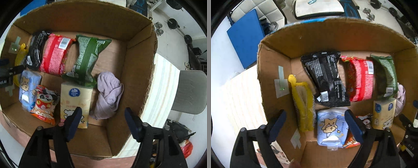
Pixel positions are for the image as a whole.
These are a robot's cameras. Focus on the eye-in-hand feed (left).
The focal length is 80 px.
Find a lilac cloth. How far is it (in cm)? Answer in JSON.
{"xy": [108, 95], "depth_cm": 14.4}
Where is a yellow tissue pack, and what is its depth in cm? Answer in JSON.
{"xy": [76, 100], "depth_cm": 13.9}
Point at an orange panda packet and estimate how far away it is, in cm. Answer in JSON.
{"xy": [43, 103], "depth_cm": 14.1}
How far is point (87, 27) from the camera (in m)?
0.134
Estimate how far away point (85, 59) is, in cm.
12.2
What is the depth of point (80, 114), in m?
0.104
